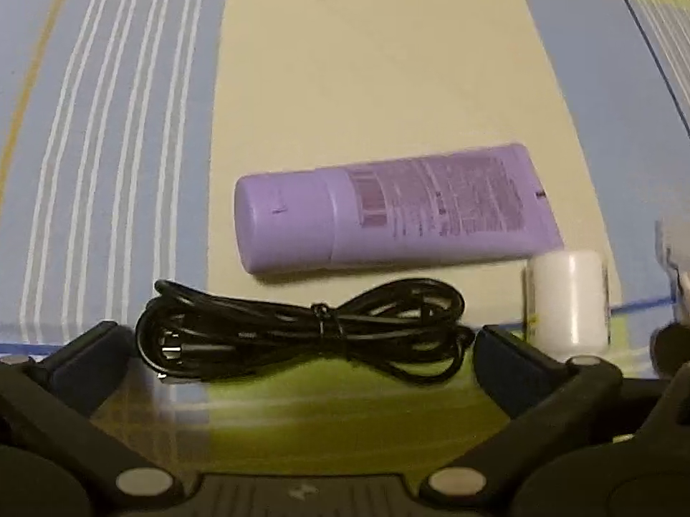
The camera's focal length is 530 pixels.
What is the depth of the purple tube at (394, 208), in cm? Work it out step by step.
Actual span ≈ 3.2 cm
Opposite edges: (389, 160), (402, 267)
Span in the image = √((402 - 389)² + (267 - 160)²) = 108 px
Depth = focal length · actual span / span in the image = 530 · 3.2 / 108 = 15.7 cm
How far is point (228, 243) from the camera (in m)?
0.166
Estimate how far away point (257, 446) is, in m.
0.139
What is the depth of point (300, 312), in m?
0.147
